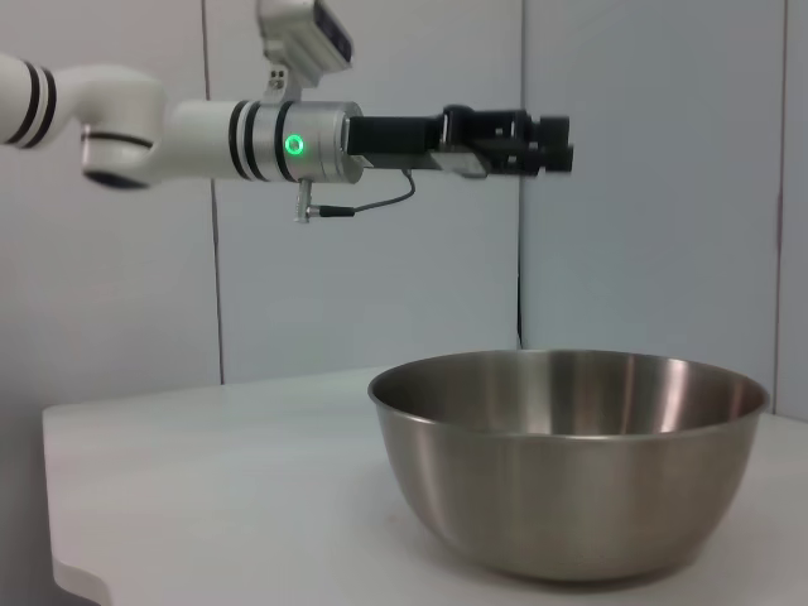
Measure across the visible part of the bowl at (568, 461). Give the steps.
Real size ≈ 18.0 cm
Edge pixels: (393, 466), (745, 466)
Size in pixels = 745 − 393 = 352 px
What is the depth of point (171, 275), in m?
0.834
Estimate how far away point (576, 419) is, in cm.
52.8
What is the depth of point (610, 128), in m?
0.864
